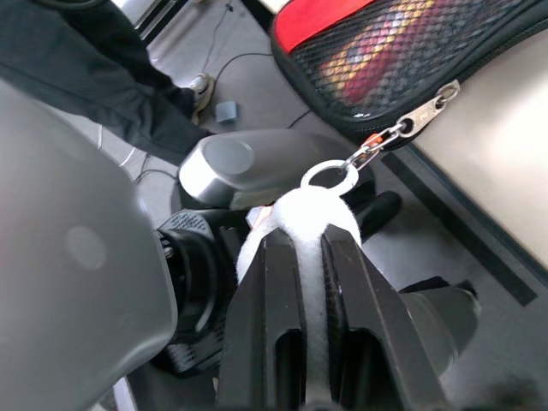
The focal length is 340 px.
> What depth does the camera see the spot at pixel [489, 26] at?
Approximately 15.3 centimeters.
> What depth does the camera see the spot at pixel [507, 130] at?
Approximately 17.7 centimeters.
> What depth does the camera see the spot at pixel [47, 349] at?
Approximately 10.4 centimeters.
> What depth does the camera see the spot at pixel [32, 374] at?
Approximately 10.1 centimeters.
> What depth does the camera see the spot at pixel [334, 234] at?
Approximately 8.5 centimeters.
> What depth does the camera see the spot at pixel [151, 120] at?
Approximately 86.8 centimeters.
